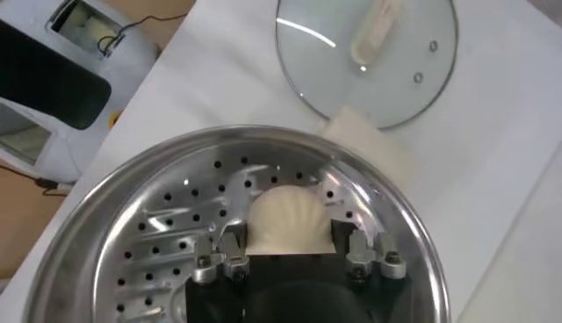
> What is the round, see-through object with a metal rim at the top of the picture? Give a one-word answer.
Lid
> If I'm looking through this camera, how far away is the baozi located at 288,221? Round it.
approx. 23 cm
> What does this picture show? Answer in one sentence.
A robot gripper holds a pale, pleated bun over a perforated metal steamer on a white table, with a clear round cover lying nearby.
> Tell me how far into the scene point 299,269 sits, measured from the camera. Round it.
approx. 15 cm
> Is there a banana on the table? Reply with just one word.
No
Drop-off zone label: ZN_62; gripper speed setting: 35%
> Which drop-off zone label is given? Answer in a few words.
Zone label ZN_62
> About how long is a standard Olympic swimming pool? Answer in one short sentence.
An Olympic swimming pool is 50 metres long.
